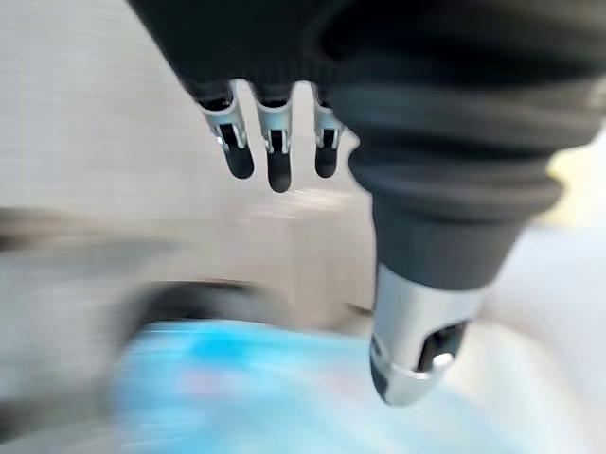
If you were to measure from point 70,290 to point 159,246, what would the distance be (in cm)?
15.2

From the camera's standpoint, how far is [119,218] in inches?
20.47

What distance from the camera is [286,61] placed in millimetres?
67

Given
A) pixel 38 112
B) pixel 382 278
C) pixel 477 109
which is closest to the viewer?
pixel 477 109

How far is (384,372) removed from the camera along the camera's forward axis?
8.8 centimetres

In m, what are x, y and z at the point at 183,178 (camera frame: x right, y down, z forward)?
(-0.267, -0.120, 0.595)

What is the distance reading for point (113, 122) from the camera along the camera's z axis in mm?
517

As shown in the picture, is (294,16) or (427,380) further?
(427,380)

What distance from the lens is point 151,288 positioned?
55.3 centimetres

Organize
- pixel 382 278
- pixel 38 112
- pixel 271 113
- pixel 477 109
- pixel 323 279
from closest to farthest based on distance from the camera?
pixel 477 109
pixel 382 278
pixel 271 113
pixel 38 112
pixel 323 279

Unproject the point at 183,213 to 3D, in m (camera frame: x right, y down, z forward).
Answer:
(-0.267, -0.047, 0.594)

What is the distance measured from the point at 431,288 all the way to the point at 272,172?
0.479ft

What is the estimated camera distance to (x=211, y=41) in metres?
0.069

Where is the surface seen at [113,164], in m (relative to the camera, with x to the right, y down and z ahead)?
(-0.358, -0.130, 0.515)

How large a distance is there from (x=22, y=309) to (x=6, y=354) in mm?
66

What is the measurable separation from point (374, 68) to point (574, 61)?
0.095ft

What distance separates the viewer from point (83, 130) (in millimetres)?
489

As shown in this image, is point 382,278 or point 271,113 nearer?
point 382,278

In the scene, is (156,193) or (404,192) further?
(156,193)

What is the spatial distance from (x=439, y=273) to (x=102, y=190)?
23.67 inches

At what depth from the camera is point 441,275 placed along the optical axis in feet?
0.200

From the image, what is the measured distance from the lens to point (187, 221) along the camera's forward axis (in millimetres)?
598

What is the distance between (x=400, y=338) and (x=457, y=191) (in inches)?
1.75
